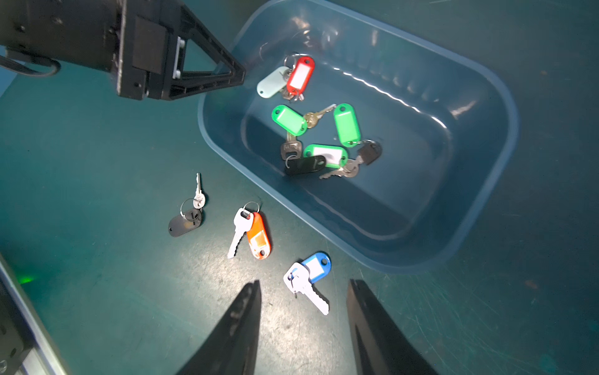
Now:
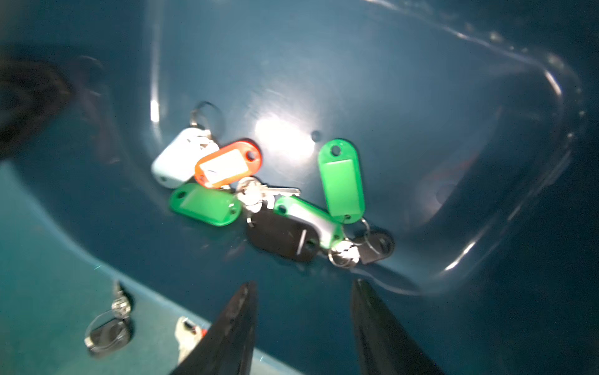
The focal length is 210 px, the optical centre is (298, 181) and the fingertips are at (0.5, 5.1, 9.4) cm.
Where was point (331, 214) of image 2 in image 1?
[341, 142]
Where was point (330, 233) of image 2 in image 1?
[339, 156]
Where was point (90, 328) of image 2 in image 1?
[181, 209]
